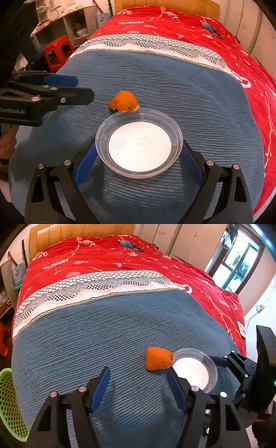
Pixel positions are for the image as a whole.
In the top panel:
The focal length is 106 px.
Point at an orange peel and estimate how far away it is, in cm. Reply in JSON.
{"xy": [123, 101], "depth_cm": 14.2}
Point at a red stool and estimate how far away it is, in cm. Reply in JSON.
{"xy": [58, 51], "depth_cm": 81.5}
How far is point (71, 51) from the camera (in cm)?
106.8
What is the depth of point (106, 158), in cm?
10.2
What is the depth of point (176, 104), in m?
0.169
